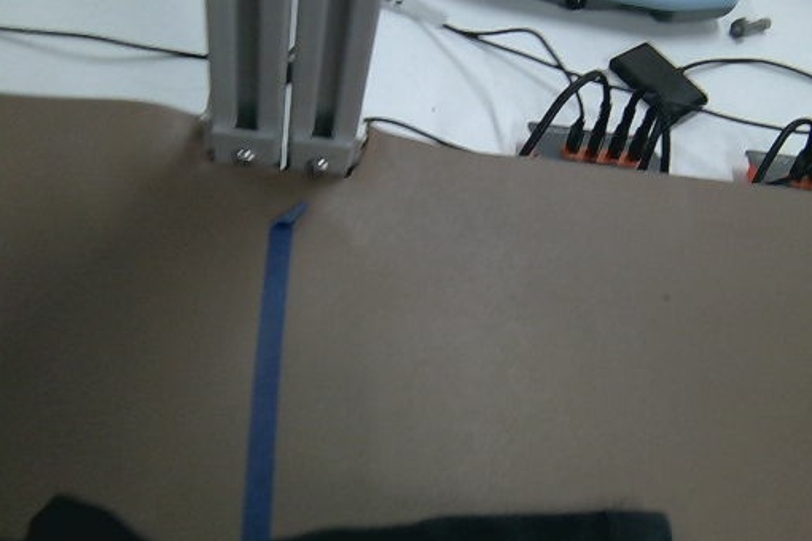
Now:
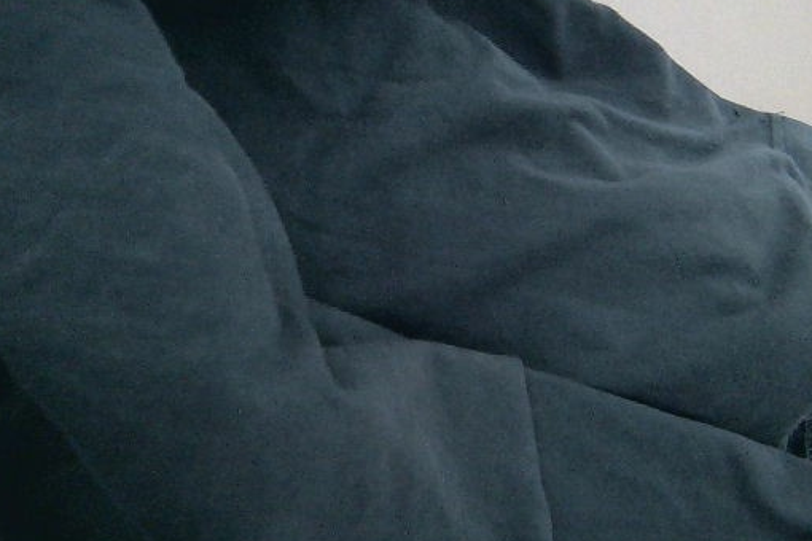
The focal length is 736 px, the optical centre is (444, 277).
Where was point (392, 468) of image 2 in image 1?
out of view
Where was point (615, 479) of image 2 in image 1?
out of view
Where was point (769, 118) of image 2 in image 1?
[598, 533]
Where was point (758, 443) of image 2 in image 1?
out of view
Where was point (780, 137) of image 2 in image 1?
out of view
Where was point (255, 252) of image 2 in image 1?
out of view
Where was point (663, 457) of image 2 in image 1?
out of view
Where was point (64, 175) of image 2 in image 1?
out of view
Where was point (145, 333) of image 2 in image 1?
out of view
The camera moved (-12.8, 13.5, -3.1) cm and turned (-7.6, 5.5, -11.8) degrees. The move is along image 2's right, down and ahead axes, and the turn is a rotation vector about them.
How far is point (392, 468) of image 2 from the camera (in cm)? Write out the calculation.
Same point in image 1: out of view, so can't triangulate
Depth by eye ≈ 15.2 cm
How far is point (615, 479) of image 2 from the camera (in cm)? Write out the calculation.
Same point in image 1: out of view, so can't triangulate
Depth by eye ≈ 19.2 cm
